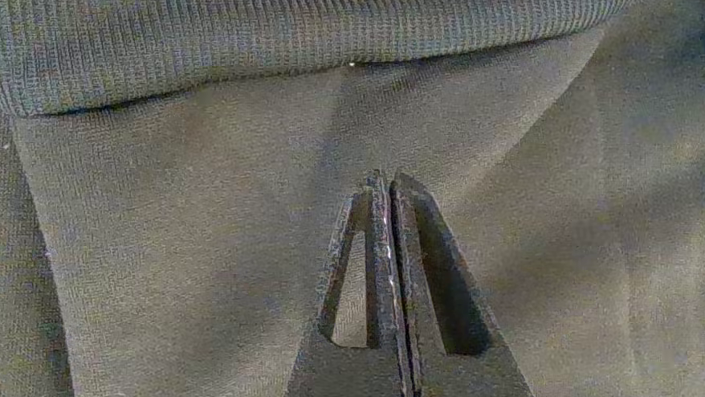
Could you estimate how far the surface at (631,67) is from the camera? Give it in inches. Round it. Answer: 7 inches.
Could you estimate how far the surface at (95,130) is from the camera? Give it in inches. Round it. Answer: 5 inches.
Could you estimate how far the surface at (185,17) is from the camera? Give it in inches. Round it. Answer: 5 inches.
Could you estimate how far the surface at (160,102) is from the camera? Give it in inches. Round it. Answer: 5 inches.
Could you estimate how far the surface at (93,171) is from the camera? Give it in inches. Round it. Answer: 5 inches.
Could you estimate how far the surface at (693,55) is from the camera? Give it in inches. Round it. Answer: 8 inches.
